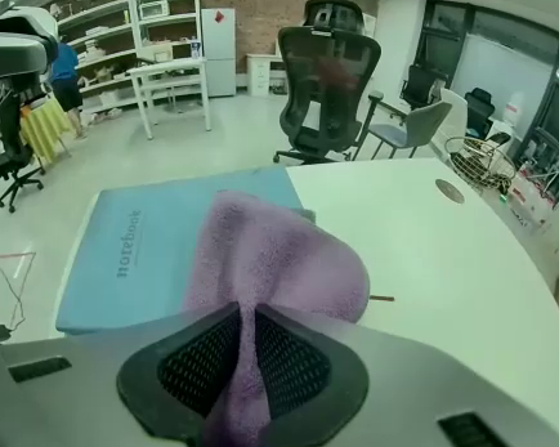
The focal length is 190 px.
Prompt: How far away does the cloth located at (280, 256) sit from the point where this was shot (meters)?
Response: about 0.128 m

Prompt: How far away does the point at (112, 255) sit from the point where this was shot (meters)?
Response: about 0.122 m

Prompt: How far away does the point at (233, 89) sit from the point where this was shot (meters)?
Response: about 2.900 m

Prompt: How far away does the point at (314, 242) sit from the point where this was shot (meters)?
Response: about 0.135 m

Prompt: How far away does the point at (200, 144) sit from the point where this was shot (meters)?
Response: about 1.756 m

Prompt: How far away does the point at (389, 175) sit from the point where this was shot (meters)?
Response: about 0.266 m

